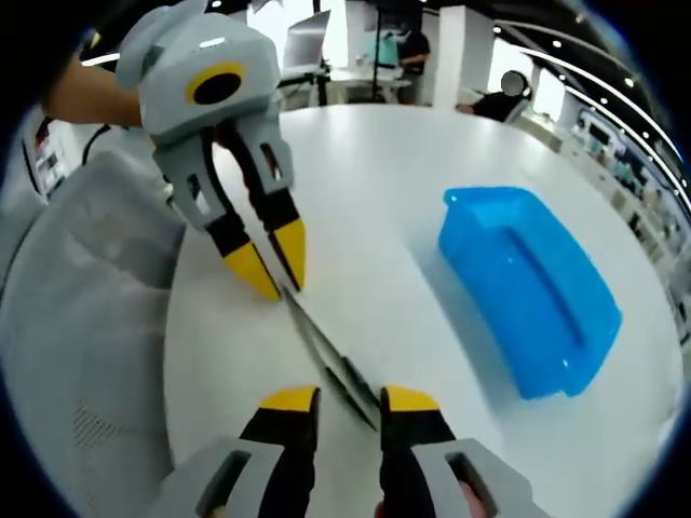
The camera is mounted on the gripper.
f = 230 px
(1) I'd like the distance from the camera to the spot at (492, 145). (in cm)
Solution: about 40.6 centimeters
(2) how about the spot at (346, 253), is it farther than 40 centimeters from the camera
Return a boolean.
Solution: false
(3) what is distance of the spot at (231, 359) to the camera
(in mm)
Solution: about 133 millimeters
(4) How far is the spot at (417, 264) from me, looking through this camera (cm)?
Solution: about 18.2 centimeters
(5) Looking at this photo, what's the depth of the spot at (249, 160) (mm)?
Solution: about 120 millimeters
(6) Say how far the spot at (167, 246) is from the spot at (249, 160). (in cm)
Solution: about 17.4 centimeters
